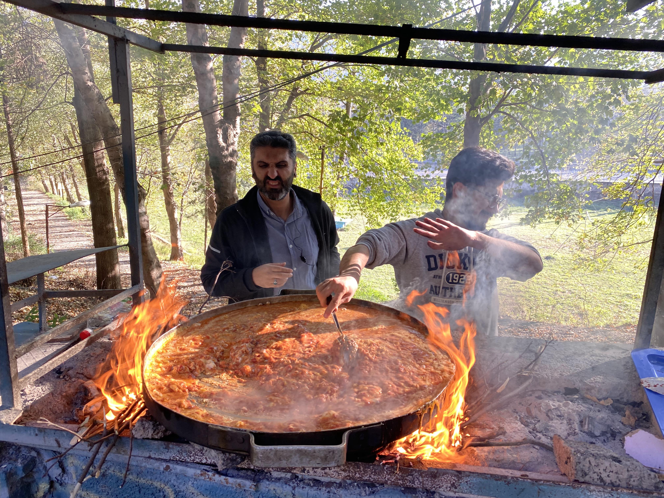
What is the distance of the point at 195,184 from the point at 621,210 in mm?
14700

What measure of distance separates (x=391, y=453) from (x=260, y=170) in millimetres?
2651

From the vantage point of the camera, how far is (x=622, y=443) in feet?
6.41

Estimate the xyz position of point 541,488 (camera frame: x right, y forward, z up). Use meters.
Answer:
(0.87, 1.58, -1.00)

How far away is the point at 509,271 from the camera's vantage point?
2.99 metres

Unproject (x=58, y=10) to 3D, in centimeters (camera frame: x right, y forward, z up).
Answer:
(-163, 225, 142)

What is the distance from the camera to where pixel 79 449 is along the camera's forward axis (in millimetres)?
1830

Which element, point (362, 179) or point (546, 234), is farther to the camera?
point (546, 234)

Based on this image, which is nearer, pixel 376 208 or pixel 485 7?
pixel 485 7

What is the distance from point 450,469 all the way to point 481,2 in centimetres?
851

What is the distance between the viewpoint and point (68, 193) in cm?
3425

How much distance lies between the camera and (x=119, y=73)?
119 inches

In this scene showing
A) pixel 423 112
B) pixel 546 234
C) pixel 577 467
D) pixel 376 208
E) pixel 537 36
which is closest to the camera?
pixel 577 467

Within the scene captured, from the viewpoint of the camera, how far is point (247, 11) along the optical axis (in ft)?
25.3

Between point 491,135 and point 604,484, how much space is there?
347 inches

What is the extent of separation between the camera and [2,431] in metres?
1.91

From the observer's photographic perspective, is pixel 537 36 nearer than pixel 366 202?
Yes

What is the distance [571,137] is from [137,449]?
9.11 metres

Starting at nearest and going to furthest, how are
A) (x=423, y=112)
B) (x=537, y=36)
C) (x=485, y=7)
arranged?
(x=537, y=36), (x=485, y=7), (x=423, y=112)

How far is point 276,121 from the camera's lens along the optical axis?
1163 cm

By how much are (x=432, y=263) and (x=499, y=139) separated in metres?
8.07

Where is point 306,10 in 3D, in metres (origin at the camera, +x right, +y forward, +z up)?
(-0.70, 10.43, 6.57)

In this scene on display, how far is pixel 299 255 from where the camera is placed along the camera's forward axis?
3803 millimetres
